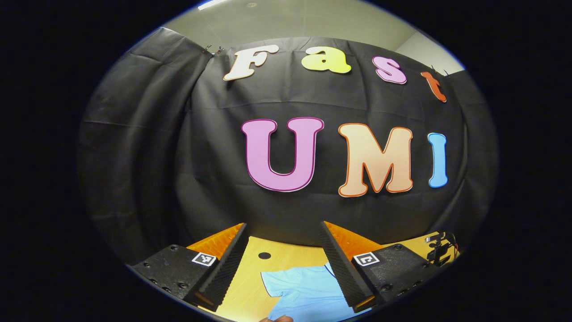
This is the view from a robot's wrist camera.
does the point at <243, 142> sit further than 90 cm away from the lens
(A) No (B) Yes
A

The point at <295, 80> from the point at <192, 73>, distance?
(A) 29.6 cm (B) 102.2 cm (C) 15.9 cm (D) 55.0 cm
D

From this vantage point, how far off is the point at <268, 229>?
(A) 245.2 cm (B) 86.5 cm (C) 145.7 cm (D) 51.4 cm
D

